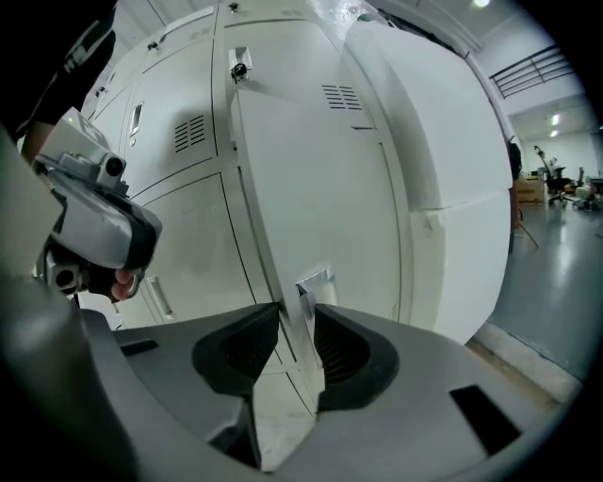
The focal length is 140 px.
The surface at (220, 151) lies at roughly 20 centimetres from the camera.
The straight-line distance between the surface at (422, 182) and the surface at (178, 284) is 50 centimetres.
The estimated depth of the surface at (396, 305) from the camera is 26 centimetres.
